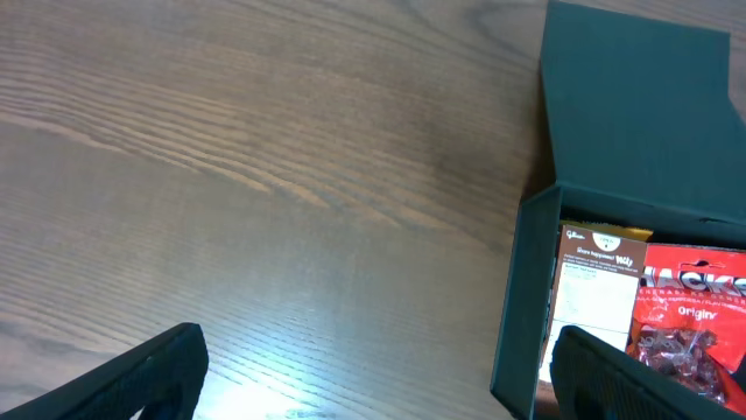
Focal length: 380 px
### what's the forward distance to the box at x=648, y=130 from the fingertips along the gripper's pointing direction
27.8cm

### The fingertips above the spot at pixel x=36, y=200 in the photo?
no

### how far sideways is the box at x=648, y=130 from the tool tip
25.5cm right

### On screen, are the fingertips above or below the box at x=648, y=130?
below

